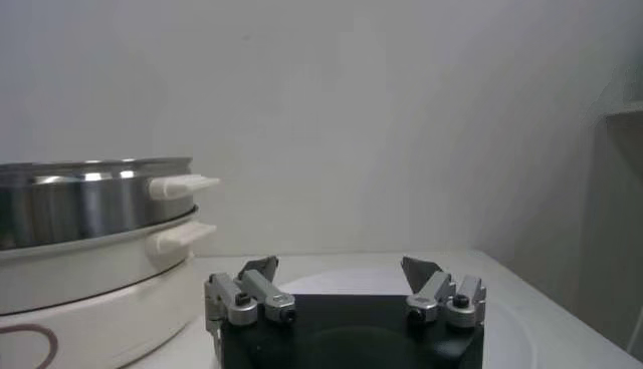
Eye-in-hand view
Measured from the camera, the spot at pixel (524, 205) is 68.0 cm away.
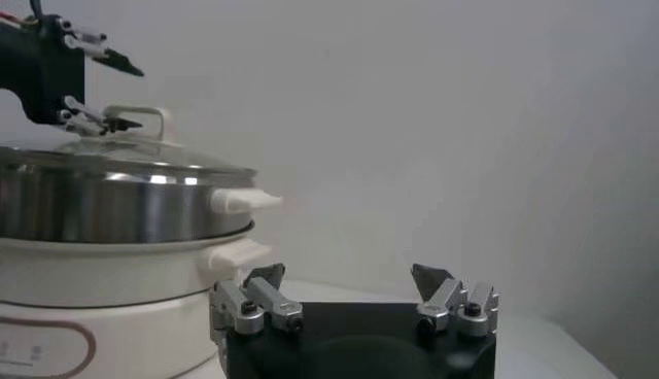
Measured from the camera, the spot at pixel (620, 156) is 58.0 cm away.
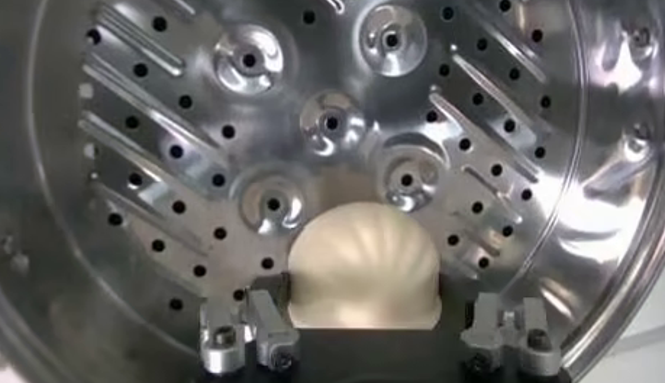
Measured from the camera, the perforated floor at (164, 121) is 22.9 cm away.
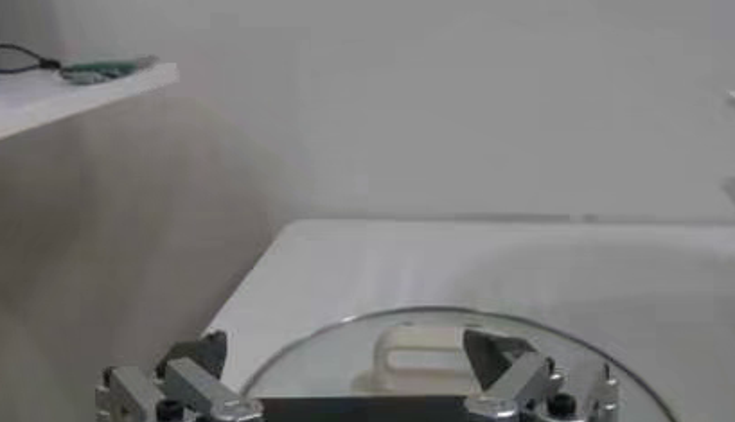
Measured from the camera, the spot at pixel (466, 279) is 58.1 cm away.
